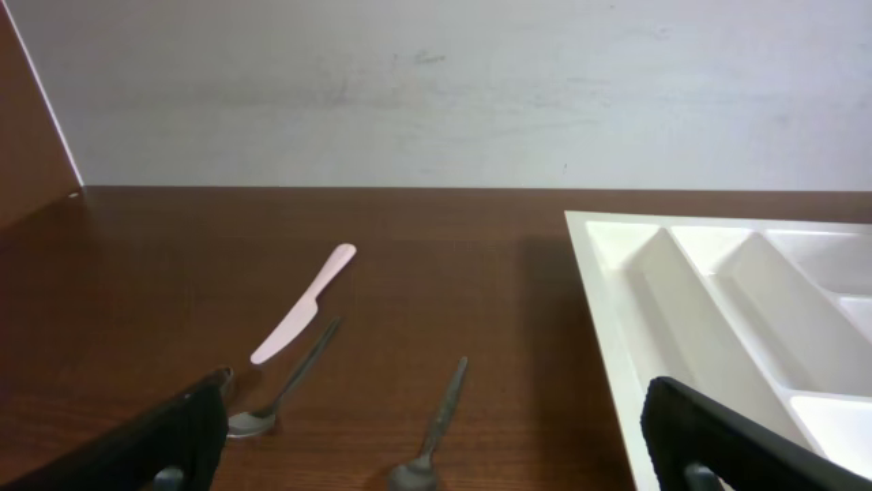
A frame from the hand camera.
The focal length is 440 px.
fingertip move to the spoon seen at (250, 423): Left by 0.119m, down by 0.151m, forward by 0.130m
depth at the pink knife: 0.381m
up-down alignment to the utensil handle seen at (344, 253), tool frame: Down by 0.136m
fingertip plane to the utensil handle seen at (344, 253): 0.338m
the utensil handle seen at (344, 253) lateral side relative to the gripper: Left
